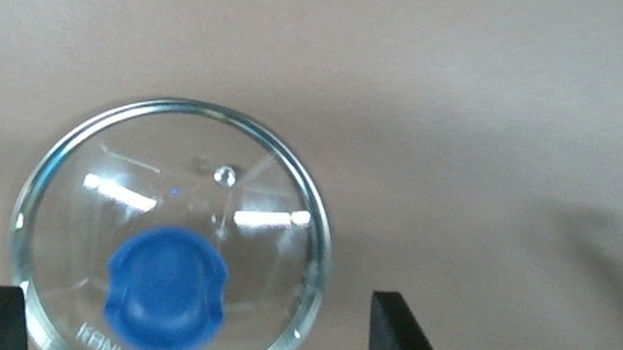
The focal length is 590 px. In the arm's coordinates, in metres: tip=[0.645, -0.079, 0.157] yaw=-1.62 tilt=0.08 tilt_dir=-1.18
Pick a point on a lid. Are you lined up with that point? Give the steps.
Lid: at (172, 248)
Where the gripper would land: (195, 201)
Error right in the image ≈ -0.010 m
Error up in the image ≈ -0.011 m
Image right, in the arm's axes = (cos(yaw), sin(yaw)) = (cos(-1.62), sin(-1.62)) = (-0.049, -0.999)
Image up, in the arm's axes = (-sin(yaw), cos(yaw)) = (0.999, -0.049)
Move = error right × image right + error up × image up = -0.010 × (-0.049, -0.999) + (-0.011) × (0.999, -0.049) = (-0.010, 0.011) m
Target = tip + move = (0.645, -0.079) + (-0.010, 0.011) = (0.635, -0.068) m
Distance to move = √((-0.010)² + 0.011²) = 0.015 m
Lined up (within 0.02 m)? 0.015 < 0.02, so yes
